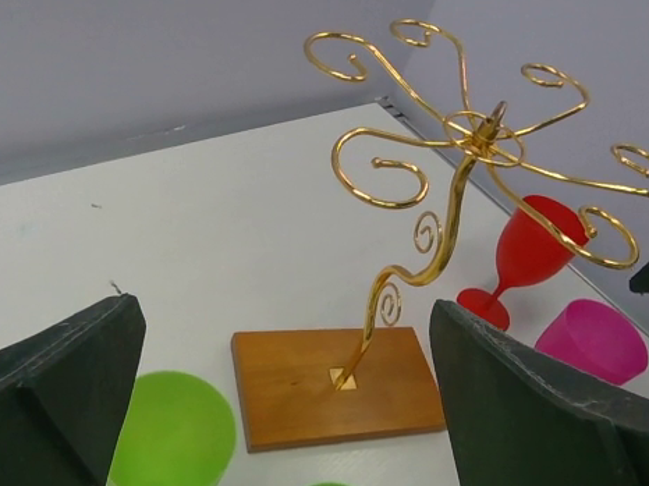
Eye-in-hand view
> Verify: the point at [532, 312] has smaller depth from the camera than the point at [383, 18]. (Y/N)
Y.
> Measure how far the point at [212, 334] and the point at [506, 449] are from each other. In cm, please.
50.4 cm.
> Depth reading at the point at [212, 334] (cm)?
57.1 cm.
> What's the z-distance of the point at [415, 481] from the camera (cm)?
52.9 cm.
> depth of the point at [38, 365]
In cm, please.
9.2 cm.
> For this image, determine the depth of the point at [275, 61]. In cm, please.
82.8 cm.
> Need depth of the point at [506, 449] from the camera. In cm, please.
9.4 cm.
> Please compute the straight-line distance between the point at [383, 18] and the point at [415, 481]. In cm, please.
71.7 cm.
